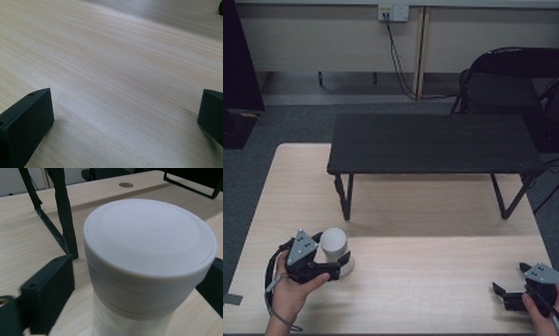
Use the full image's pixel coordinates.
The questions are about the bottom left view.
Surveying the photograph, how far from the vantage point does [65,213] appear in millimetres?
192

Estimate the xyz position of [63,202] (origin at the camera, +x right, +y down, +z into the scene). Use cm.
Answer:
(-5.7, -5.9, 18.4)

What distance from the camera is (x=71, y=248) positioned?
0.718ft

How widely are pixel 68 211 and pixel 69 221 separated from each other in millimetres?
14

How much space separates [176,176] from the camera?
61.9cm

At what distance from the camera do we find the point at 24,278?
202 millimetres

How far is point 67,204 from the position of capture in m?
0.19

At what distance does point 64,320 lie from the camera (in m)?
0.16

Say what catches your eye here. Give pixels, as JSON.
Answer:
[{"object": "white lidded canister", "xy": [150, 262]}]

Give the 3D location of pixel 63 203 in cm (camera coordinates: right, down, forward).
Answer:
(-5.8, -5.7, 18.5)

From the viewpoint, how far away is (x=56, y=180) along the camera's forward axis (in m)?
0.17
